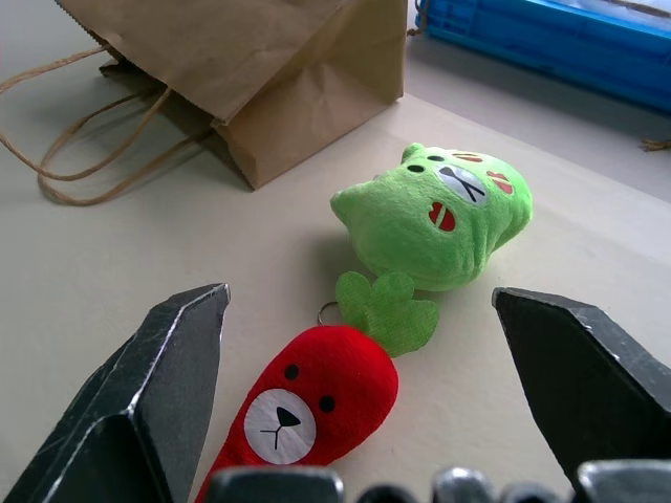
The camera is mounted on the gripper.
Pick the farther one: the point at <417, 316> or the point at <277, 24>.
The point at <277, 24>.
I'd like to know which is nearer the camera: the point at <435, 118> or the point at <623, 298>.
The point at <623, 298>.
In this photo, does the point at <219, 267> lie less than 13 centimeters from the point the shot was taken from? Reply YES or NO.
NO.
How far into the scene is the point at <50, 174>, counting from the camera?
26.5 centimeters.
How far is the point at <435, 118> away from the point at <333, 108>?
8.1 centimeters.
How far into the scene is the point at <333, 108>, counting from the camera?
28.9 centimeters.
